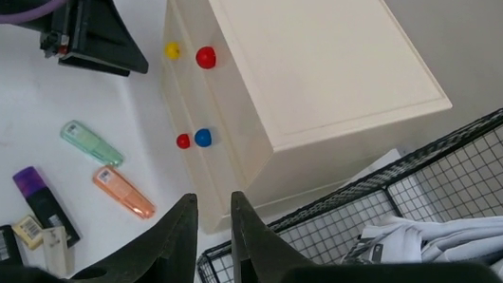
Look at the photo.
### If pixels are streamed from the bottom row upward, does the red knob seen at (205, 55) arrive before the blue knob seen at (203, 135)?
no

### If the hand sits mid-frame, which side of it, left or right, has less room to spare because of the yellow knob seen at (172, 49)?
left

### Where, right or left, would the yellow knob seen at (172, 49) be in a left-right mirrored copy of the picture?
right

